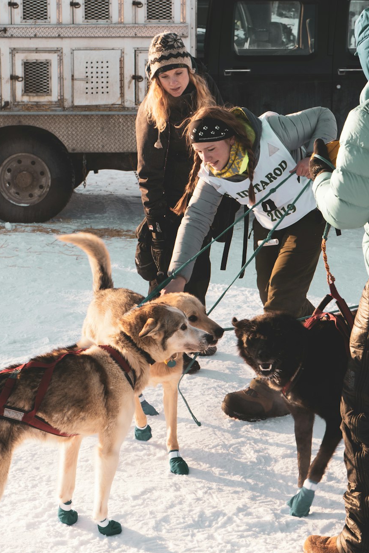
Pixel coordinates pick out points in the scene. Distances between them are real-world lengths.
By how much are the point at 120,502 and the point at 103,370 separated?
0.61 metres

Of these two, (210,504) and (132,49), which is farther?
(132,49)

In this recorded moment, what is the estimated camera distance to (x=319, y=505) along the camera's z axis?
8.88 ft

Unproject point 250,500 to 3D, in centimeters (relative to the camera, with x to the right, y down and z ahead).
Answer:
(28, 96, 273)

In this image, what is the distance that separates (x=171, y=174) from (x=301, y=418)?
1683 millimetres

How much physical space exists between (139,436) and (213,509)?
0.69m

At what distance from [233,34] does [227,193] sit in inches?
157

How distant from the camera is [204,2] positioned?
22.6 ft

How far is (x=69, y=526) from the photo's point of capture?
2.52 meters

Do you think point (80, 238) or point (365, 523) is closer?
point (365, 523)

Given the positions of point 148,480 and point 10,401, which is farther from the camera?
point 148,480

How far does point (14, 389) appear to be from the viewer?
2.26 meters

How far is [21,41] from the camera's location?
6.54 meters

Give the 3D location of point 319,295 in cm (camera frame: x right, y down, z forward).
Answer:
(110, 15, 521)

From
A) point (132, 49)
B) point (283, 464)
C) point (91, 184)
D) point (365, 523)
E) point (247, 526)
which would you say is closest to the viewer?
point (365, 523)

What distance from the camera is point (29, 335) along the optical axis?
4.32 meters

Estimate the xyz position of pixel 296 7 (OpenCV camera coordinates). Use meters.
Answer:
(1.15, -2.79, 6.53)

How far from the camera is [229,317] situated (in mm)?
4678

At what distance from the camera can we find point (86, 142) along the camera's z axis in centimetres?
685

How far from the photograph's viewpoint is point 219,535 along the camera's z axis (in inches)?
97.5

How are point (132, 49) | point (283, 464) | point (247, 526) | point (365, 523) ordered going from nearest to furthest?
1. point (365, 523)
2. point (247, 526)
3. point (283, 464)
4. point (132, 49)

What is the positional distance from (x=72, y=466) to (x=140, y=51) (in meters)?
5.06

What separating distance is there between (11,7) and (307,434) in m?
5.58
